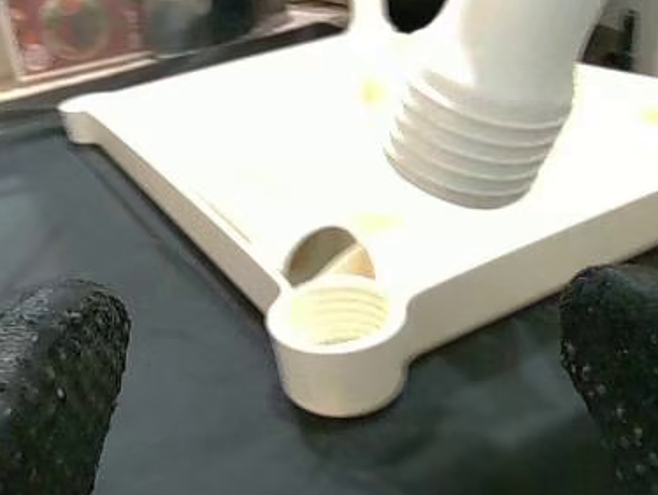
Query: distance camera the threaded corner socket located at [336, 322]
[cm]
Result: approximately 32.3 cm
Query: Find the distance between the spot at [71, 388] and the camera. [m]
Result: approximately 0.078 m
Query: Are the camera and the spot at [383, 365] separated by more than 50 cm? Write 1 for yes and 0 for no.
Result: 0
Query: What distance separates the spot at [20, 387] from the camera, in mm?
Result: approximately 68 mm
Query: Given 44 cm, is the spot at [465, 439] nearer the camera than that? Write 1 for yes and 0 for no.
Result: 1
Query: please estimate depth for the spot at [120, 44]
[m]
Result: approximately 1.018 m
